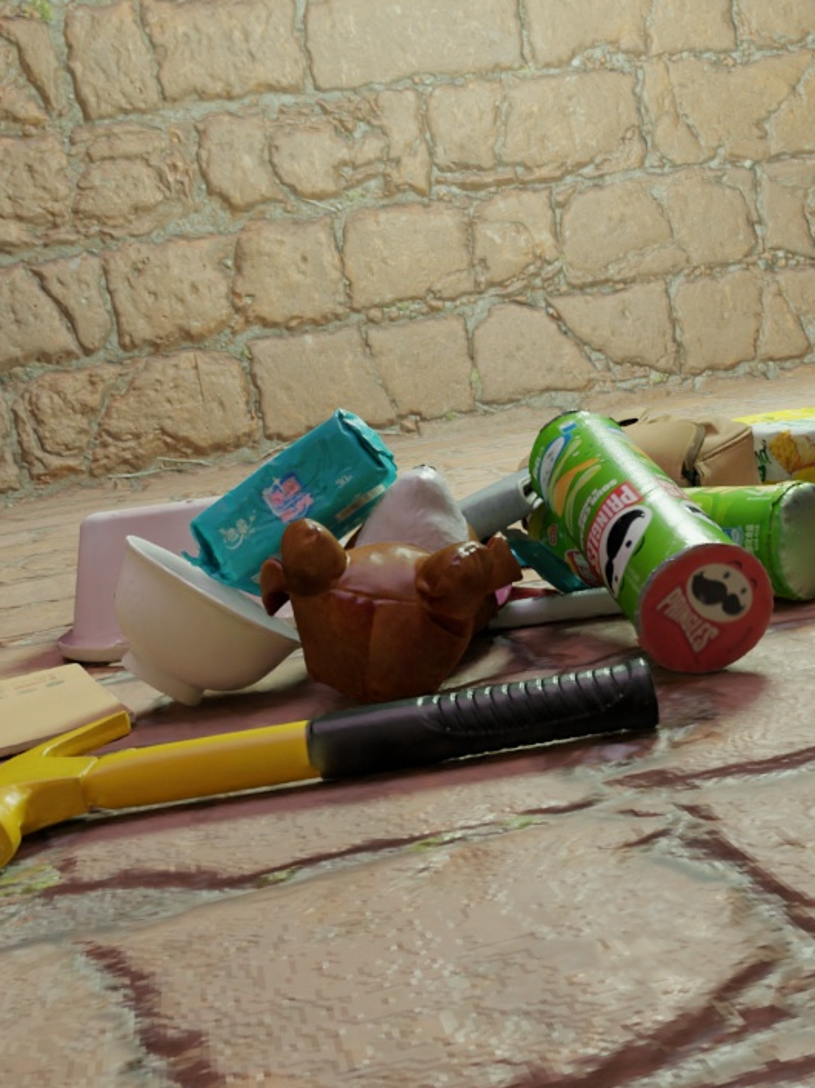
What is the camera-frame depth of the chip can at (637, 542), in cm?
79.5
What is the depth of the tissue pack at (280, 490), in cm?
84.3
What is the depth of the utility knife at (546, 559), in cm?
86.4
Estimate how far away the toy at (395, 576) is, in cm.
80.4
